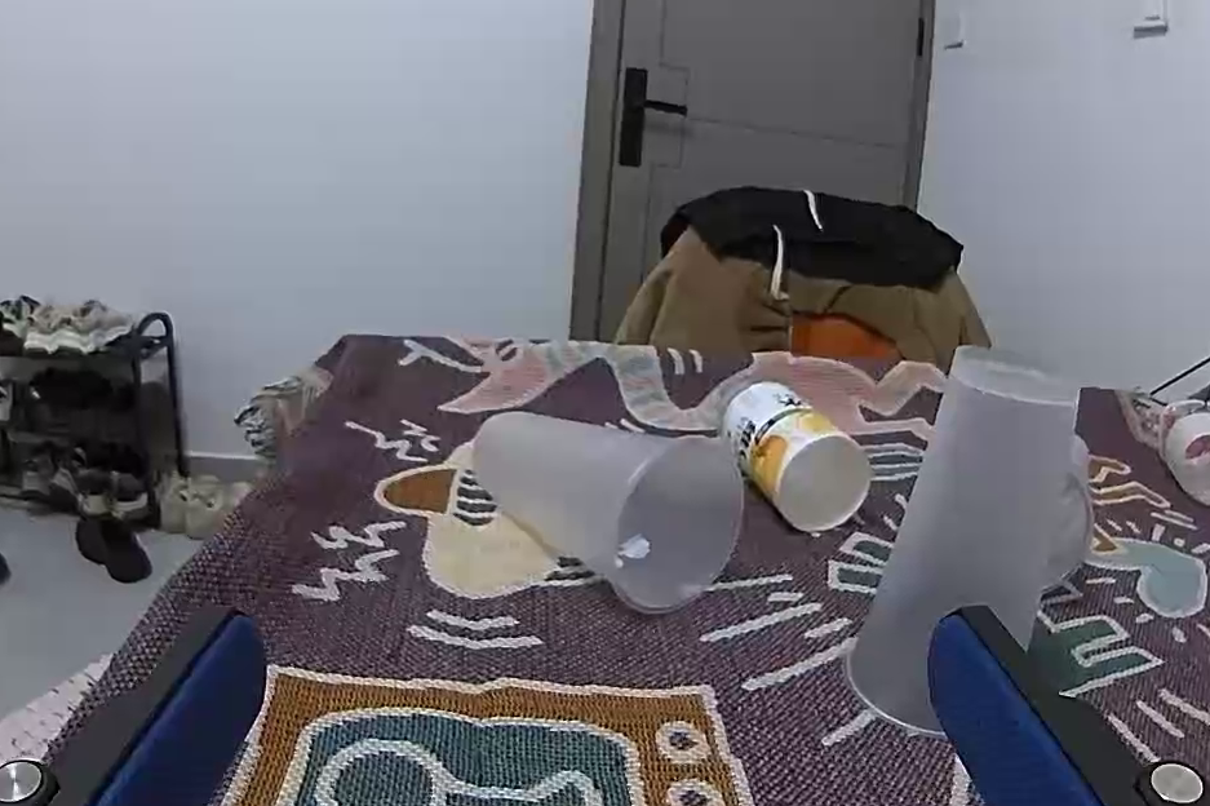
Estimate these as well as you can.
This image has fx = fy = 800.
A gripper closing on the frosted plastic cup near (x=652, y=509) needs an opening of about 7.0 centimeters.
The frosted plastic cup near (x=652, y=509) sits 36.7 centimeters from the camera.
